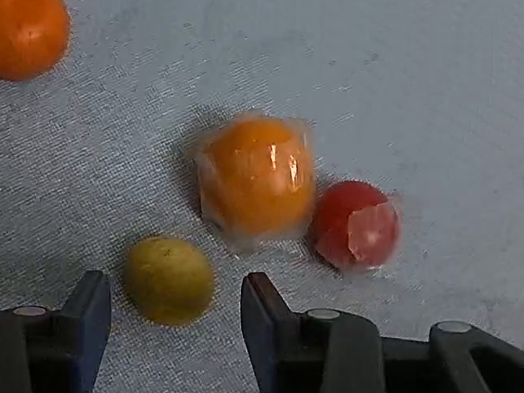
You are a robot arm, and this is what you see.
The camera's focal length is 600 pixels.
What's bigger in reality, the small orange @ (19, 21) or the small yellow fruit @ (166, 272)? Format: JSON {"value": "small orange"}
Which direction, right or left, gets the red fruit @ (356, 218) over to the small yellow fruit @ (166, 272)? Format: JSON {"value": "left"}
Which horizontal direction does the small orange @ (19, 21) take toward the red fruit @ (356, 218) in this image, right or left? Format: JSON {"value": "right"}
